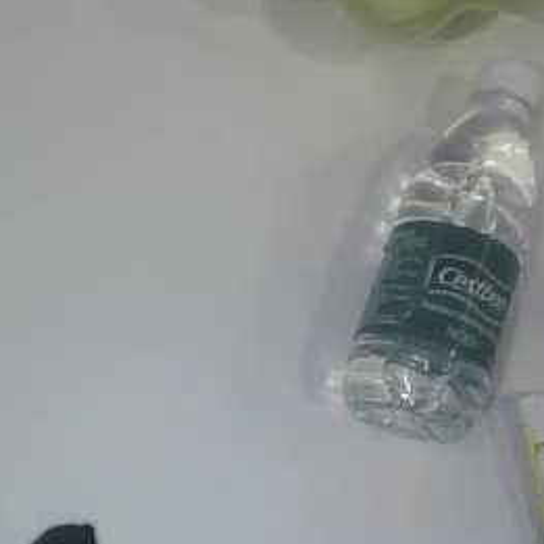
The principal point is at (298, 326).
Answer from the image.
What would the coordinates of the bottle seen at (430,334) be in the camera's reference frame (x right, y forward, z up), in mm?

[54, 420, -4]

